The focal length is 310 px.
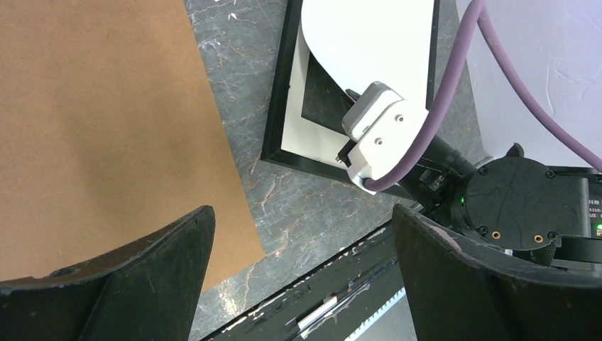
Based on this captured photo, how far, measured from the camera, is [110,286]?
0.07 m

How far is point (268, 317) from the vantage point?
1.197 ft

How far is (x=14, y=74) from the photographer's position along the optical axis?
0.786 ft

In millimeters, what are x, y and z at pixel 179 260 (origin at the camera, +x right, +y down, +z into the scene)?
(-44, 31, 106)

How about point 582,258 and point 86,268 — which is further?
point 582,258

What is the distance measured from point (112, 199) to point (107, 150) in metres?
0.04

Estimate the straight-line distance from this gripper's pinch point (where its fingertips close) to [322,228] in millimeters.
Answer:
282

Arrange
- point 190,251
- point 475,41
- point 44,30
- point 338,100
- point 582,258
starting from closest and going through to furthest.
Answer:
point 190,251 < point 582,258 < point 44,30 < point 338,100 < point 475,41

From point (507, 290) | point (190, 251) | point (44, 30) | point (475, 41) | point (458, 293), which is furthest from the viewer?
point (475, 41)

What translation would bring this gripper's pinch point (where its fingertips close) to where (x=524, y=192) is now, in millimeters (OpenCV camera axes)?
(137, -5, 38)

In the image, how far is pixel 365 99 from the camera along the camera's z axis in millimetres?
208

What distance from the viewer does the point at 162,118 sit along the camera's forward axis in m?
0.30

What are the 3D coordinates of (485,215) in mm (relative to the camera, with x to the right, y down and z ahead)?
(113, 28, 192)

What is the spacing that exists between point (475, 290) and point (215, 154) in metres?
0.30

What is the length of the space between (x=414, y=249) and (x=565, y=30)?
744 mm

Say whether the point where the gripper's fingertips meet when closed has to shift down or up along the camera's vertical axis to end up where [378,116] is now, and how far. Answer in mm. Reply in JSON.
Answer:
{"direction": "up", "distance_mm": 54}

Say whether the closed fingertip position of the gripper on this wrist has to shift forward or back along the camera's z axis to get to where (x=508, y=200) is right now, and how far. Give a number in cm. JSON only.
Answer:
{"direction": "forward", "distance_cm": 4.0}

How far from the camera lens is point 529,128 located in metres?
0.69

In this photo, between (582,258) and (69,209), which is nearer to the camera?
(582,258)

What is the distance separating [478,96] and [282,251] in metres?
0.65

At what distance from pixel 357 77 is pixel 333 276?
0.992 ft

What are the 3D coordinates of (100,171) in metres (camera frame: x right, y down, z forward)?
(-0.182, 0.000, 0.270)

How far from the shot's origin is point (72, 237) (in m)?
0.26

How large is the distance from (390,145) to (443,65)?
1.772 ft

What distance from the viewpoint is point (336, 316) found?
426mm

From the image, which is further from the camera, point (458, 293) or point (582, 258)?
point (582, 258)

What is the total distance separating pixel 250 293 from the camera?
353mm
